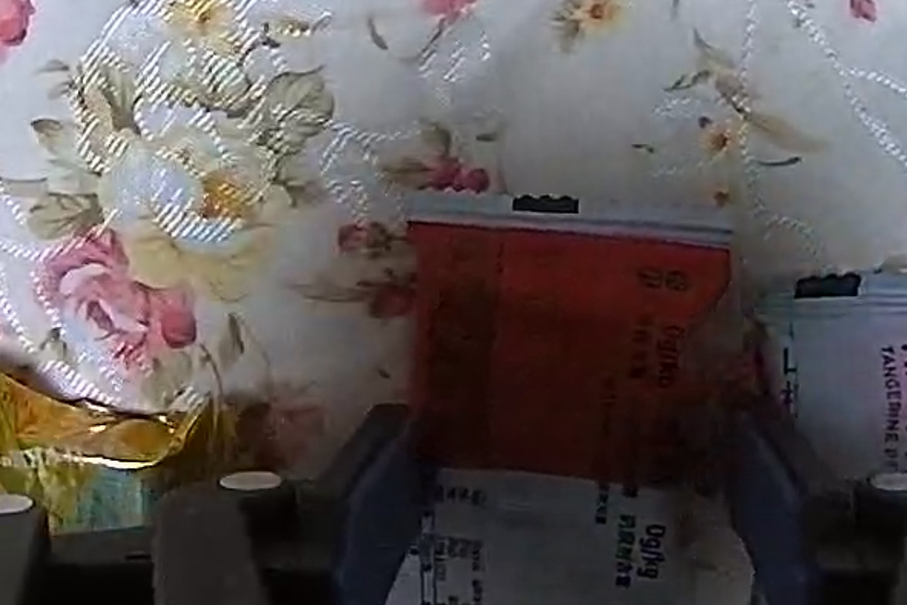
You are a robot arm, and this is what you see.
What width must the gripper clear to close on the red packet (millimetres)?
40 millimetres

